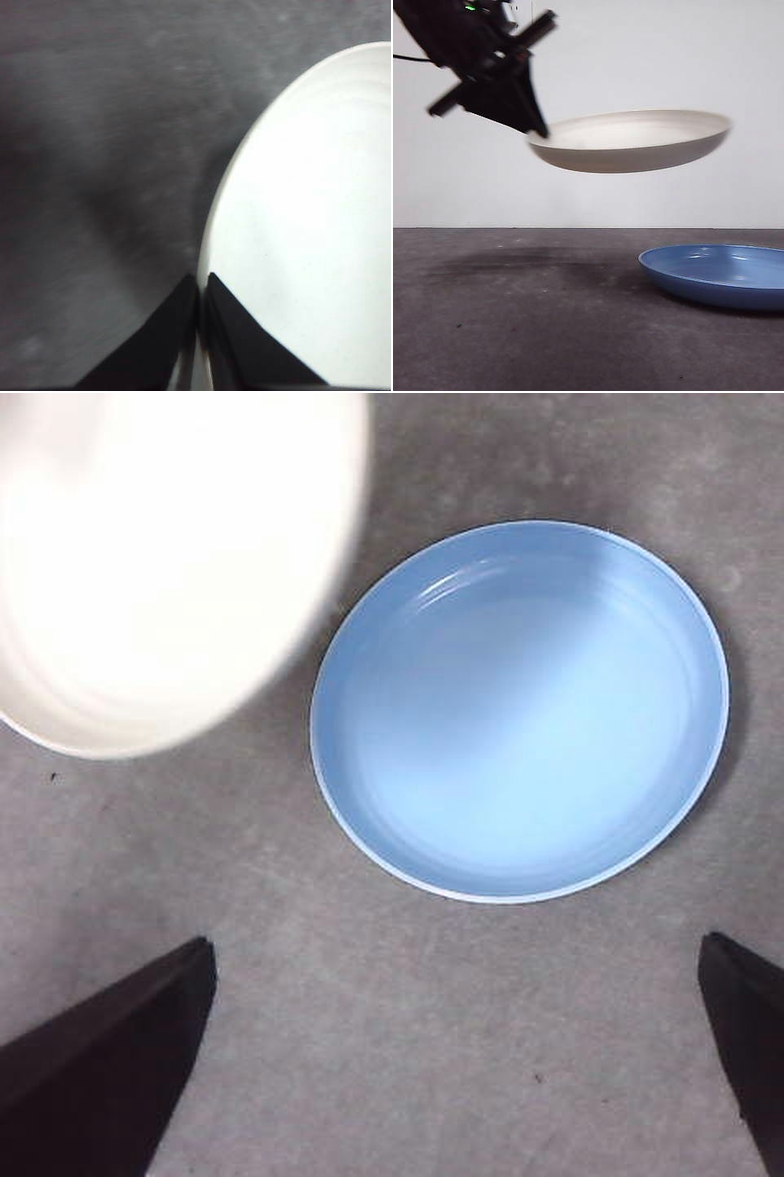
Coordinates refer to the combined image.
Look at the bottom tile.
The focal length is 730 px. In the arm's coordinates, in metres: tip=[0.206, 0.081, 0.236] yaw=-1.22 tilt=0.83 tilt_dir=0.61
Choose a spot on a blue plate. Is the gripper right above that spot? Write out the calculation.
Blue plate: at (522, 712)
Going straight down, the gripper lands at: (591, 1058)
Gap right in the image ≈ -0.022 m
Gap up in the image ≈ 0.163 m
Image right, in the arm's axes = (cos(yaw), sin(yaw)) = (cos(-1.22), sin(-1.22)) = (0.344, -0.939)
Image up, in the arm's axes = (-sin(yaw), cos(yaw)) = (0.939, 0.344)
Move = gap right × image right + gap up × image up = -0.022 × (0.344, -0.939) + 0.163 × (0.939, 0.344) = (0.145, 0.077) m
Target = tip + move = (0.206, 0.081) + (0.145, 0.077) = (0.351, 0.158) m
Distance to move = √(0.145² + 0.077²) = 0.164 m
Lined up (within 0.02 m)? 0.164 ≥ 0.02, so no
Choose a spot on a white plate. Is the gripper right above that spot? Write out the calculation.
White plate: at (134, 557)
Going straight down, the gripper lands at: (591, 1058)
Gap right in the image ≈ -0.159 m
Gap up in the image ≈ 0.184 m
Image right, in the arm's axes = (cos(yaw), sin(yaw)) = (cos(-1.22), sin(-1.22)) = (0.344, -0.939)
Image up, in the arm's axes = (-sin(yaw), cos(yaw)) = (0.939, 0.344)
Move = gap right × image right + gap up × image up = -0.159 × (0.344, -0.939) + 0.184 × (0.939, 0.344) = (0.118, 0.213) m
Target = tip + move = (0.206, 0.081) + (0.118, 0.213) = (0.324, 0.294) m
Distance to move = √(0.118² + 0.213²) = 0.244 m
Lined up (within 0.02 m)? 0.244 ≥ 0.02, so no
